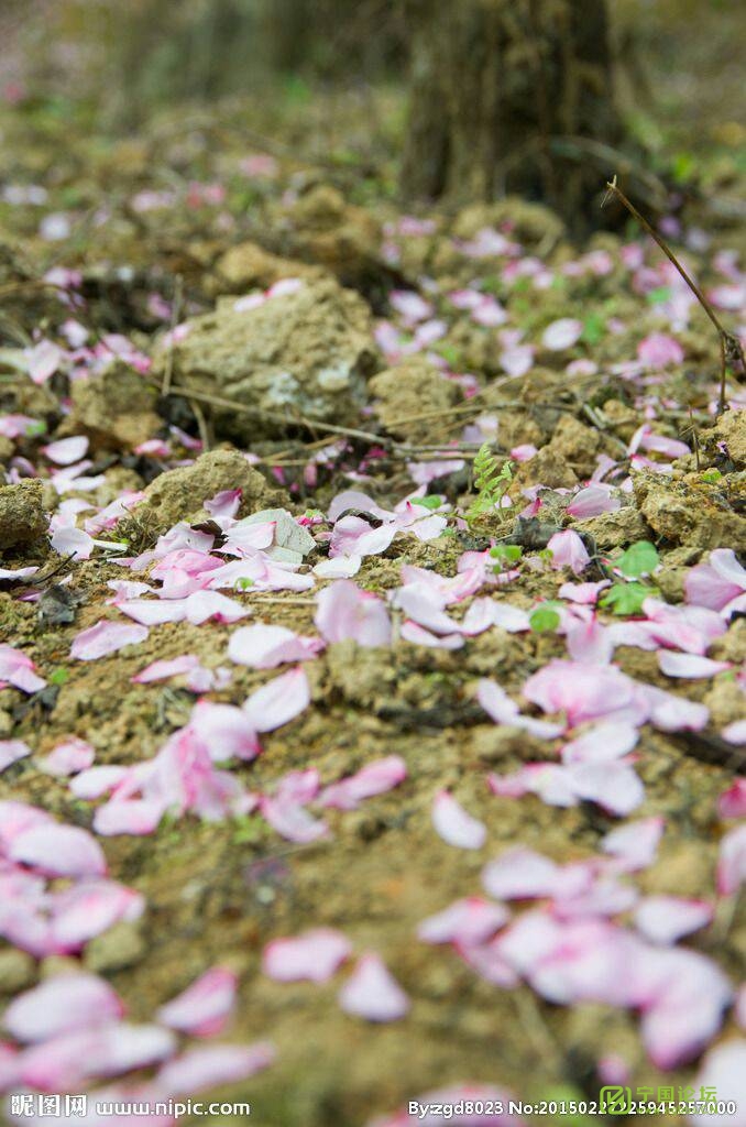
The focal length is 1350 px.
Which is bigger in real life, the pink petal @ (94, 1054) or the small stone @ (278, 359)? I think the small stone.
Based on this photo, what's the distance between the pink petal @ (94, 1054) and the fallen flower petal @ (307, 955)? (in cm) About 3.7 centimeters, straight-line.
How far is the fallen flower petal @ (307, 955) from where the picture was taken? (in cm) Maybe 22.5 centimeters.
